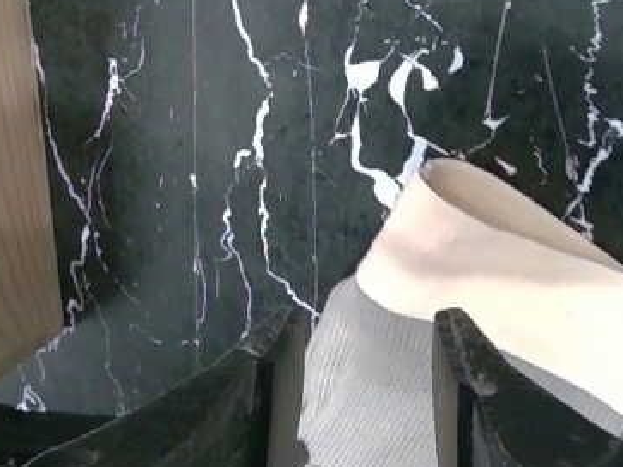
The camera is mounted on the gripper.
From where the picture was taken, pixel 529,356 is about 174 mm away.
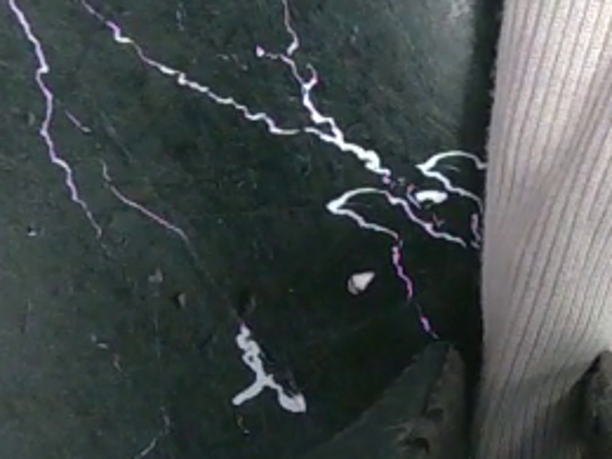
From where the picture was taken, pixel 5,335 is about 145 mm away.
